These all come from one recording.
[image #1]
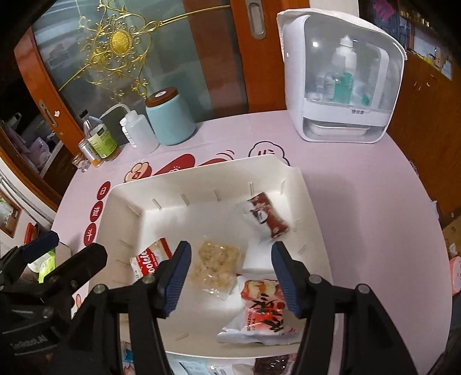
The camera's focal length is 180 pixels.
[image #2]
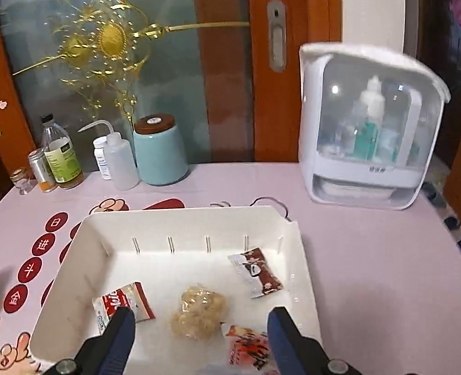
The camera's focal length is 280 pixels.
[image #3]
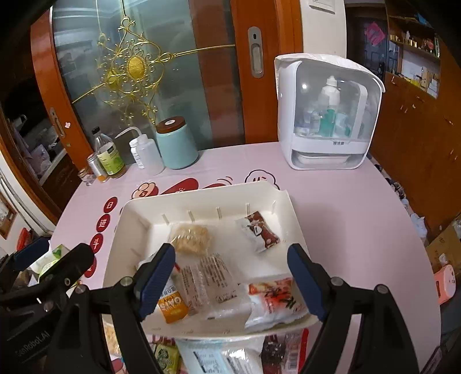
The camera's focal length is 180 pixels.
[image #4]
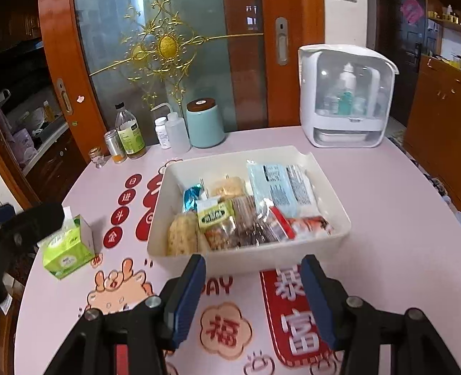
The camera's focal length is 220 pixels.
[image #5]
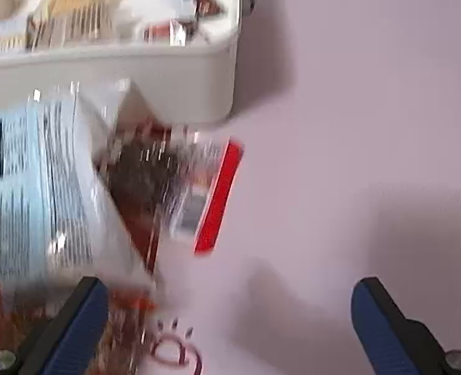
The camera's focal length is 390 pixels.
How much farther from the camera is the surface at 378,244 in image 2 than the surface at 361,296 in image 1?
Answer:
387 millimeters
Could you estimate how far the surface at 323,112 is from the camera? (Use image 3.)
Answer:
337 millimeters
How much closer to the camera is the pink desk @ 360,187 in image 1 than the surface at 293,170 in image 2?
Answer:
358 millimeters
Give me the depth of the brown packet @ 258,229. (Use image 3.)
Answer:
323 millimeters
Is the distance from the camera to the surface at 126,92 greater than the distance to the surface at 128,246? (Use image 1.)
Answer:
yes
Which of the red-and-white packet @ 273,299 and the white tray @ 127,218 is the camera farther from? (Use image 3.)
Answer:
the white tray
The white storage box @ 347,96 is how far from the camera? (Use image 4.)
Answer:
505 millimeters
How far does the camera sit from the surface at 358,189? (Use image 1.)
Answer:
277 millimeters
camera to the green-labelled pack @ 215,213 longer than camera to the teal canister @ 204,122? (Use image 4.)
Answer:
no
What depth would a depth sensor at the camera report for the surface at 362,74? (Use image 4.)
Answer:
464 millimeters
